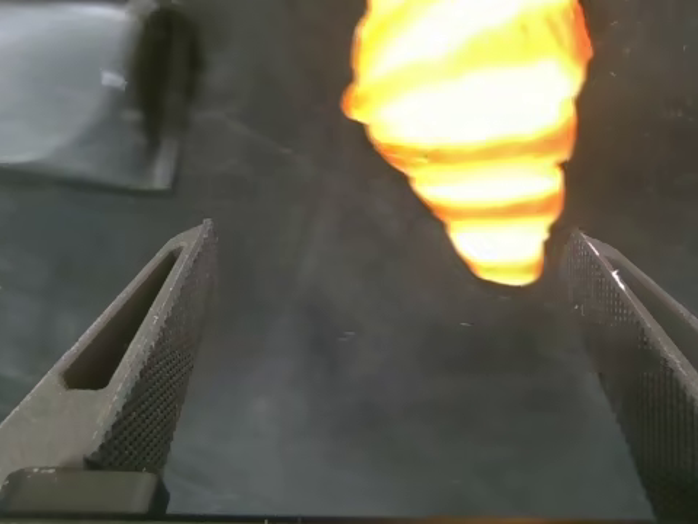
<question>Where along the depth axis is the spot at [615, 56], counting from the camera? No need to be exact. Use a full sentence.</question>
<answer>The distance between the lens and the spot at [615, 56] is 19 cm.</answer>
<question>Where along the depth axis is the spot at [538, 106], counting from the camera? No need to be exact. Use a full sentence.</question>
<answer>The distance between the lens and the spot at [538, 106] is 15 cm.</answer>
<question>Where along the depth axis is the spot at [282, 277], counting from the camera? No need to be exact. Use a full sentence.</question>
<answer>The distance between the lens and the spot at [282, 277] is 22 cm.</answer>
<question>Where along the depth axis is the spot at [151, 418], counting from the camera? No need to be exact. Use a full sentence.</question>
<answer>The distance between the lens and the spot at [151, 418] is 9 cm.</answer>
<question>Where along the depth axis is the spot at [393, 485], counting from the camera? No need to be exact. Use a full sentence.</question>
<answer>The distance between the lens and the spot at [393, 485] is 25 cm.</answer>
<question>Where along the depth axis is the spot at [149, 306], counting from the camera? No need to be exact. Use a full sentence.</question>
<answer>The distance between the lens and the spot at [149, 306] is 10 cm.</answer>
